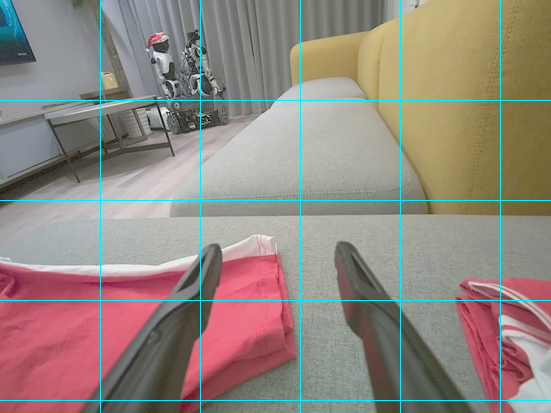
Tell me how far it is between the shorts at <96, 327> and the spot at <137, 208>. approx 1.394 m
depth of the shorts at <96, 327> Looks like 0.211 m.
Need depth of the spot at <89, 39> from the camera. Looks like 2.973 m.
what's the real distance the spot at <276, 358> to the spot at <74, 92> Just about 3.441 m.
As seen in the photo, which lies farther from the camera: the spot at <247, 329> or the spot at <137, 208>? The farther one is the spot at <137, 208>.
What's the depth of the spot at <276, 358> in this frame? Around 0.187 m.
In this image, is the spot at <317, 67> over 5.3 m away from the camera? Nope
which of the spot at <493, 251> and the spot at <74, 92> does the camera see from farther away The spot at <74, 92>, it's more distant.
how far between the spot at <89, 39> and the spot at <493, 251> Just about 3.872 m.
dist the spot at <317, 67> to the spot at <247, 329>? About 2.829 m apart.
